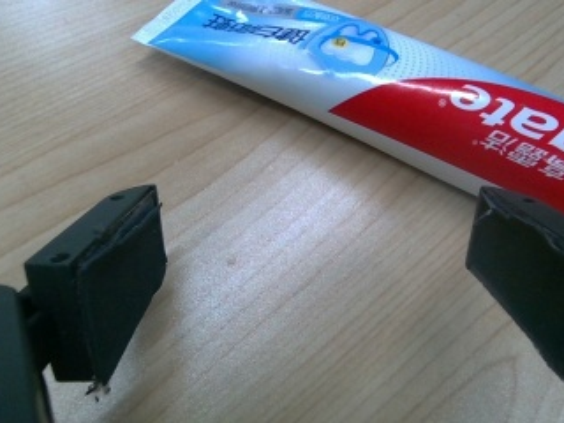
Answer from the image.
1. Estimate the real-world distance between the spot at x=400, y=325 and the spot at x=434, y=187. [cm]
Somewhere around 5.2 cm.
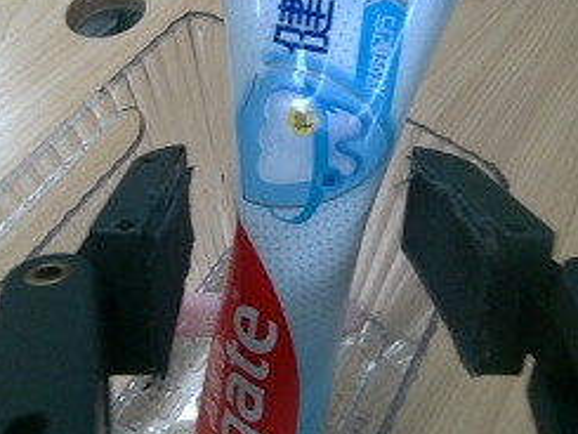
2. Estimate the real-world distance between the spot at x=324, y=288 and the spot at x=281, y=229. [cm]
Somewhere around 1.4 cm.
